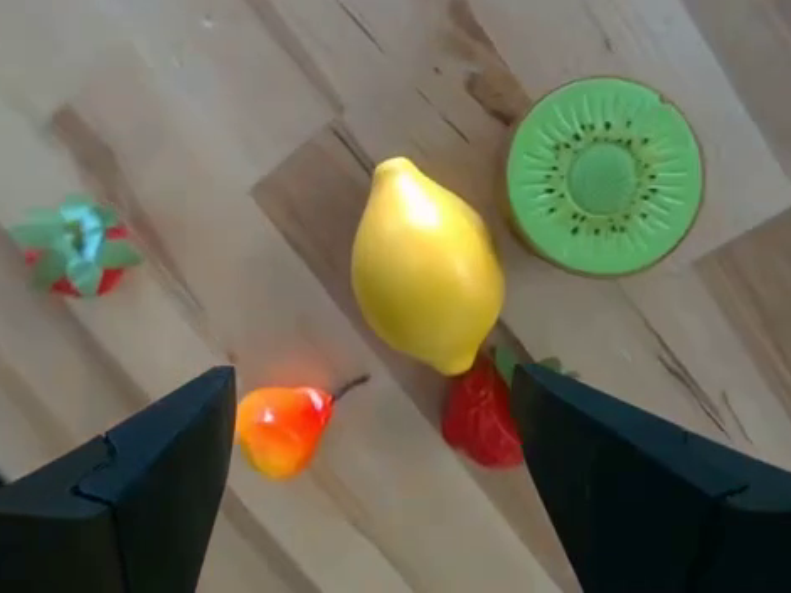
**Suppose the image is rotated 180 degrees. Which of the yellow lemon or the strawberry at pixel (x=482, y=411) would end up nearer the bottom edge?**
the yellow lemon

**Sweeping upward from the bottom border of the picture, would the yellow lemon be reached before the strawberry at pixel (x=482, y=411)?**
no

